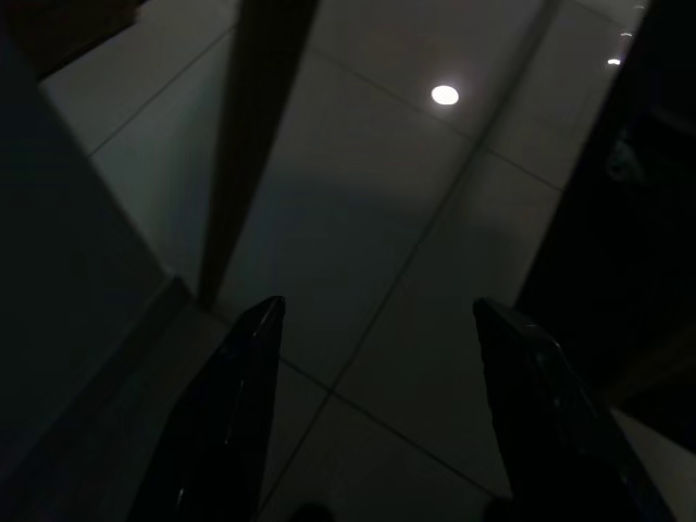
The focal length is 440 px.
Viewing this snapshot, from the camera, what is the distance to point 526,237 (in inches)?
34.47

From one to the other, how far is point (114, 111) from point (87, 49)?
167mm

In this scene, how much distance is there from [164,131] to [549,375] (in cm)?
94.8

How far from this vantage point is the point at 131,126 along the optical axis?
2.876 feet

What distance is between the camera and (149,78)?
93.0 centimetres

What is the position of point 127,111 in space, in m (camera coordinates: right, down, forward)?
(-0.449, -0.306, 0.890)

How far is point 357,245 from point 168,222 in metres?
0.354

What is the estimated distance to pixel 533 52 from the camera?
1.070 meters

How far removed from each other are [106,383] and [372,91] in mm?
771

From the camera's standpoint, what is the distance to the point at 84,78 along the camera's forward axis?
0.908m

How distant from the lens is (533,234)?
0.878 metres

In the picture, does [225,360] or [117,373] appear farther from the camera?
[117,373]

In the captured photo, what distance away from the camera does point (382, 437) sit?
70.2 cm

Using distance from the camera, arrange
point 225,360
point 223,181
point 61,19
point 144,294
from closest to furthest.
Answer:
point 225,360 < point 223,181 < point 144,294 < point 61,19

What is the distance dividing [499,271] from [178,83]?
30.57 inches

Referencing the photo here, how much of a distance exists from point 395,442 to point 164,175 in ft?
2.111

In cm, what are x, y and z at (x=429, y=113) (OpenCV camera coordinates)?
(18.3, -32.8, 97.3)

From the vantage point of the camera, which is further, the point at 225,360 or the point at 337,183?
the point at 337,183

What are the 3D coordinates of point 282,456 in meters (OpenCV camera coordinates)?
(-0.100, 0.303, 0.672)

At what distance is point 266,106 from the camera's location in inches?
13.48

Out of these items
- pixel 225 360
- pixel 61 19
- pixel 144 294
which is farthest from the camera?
pixel 61 19

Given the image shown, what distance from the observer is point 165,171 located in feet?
2.777
